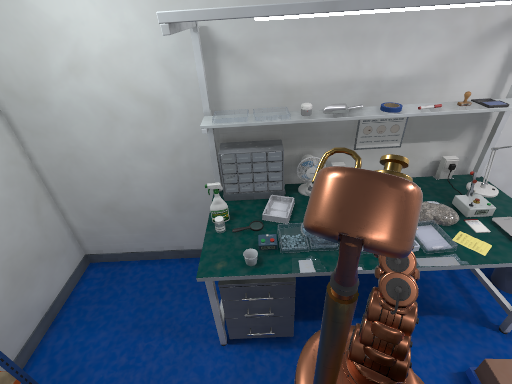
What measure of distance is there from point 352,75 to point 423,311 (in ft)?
5.465

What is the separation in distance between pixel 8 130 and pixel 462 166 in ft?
10.115

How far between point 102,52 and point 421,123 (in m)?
1.983

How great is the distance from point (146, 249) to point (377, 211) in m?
2.381

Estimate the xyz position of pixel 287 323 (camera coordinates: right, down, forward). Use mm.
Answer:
(195, 814, 1683)

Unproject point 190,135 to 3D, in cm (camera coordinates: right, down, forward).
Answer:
(-43.4, -37.4, 180.1)

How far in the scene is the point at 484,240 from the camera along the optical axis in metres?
1.422

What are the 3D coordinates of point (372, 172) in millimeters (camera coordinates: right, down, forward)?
(151, -25, 353)

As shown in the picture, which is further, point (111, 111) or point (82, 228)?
point (82, 228)

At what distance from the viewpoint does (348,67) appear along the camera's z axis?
1.580 metres

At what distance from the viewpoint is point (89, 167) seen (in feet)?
6.314

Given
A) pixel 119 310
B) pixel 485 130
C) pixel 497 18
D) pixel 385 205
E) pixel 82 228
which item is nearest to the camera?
pixel 385 205

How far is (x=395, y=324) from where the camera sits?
694 mm

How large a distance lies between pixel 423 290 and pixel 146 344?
202.1 centimetres

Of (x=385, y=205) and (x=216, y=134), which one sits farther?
(x=216, y=134)

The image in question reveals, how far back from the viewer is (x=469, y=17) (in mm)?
1450

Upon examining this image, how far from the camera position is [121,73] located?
62.27 inches

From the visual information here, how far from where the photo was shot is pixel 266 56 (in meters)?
1.542

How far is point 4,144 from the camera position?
1703 millimetres

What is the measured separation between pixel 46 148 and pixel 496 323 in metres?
3.232

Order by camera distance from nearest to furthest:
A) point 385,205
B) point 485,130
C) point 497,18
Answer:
point 385,205
point 497,18
point 485,130

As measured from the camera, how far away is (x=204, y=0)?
1393 mm

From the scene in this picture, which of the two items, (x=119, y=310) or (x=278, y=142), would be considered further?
(x=119, y=310)
